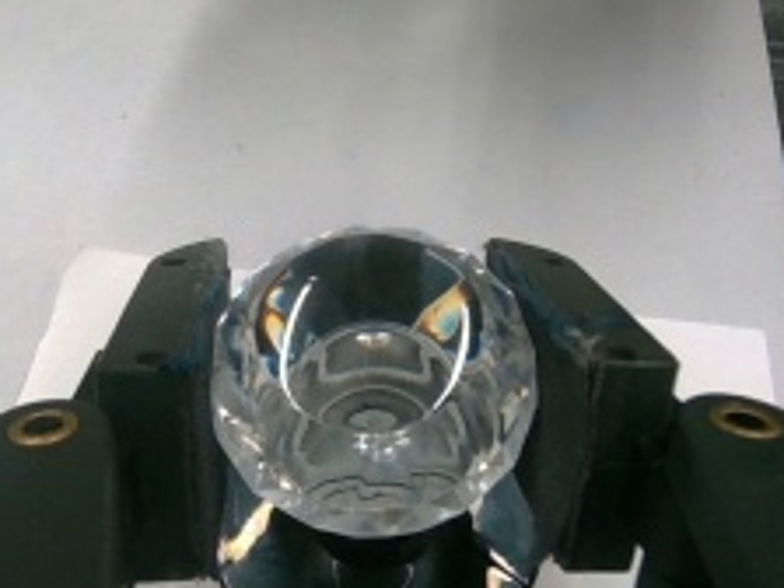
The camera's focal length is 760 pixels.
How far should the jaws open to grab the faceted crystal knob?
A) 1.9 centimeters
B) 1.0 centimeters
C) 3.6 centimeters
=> C)
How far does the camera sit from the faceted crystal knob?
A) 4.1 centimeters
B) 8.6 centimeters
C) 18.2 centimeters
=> B)
